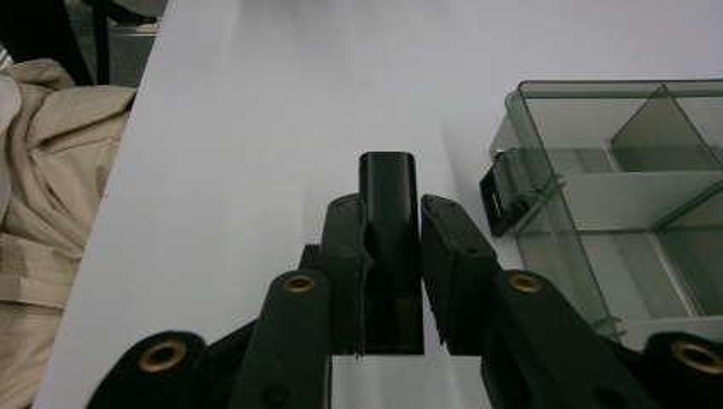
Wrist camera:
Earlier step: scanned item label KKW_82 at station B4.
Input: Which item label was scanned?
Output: KKW_82
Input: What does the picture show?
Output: A black gripper holds a black oblong object over a white table, with a clear divided box on the right and beige fabric on the left.
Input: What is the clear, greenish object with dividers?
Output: A compartment box
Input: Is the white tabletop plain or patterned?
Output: Plain
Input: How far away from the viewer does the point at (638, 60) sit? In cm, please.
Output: 22.8cm
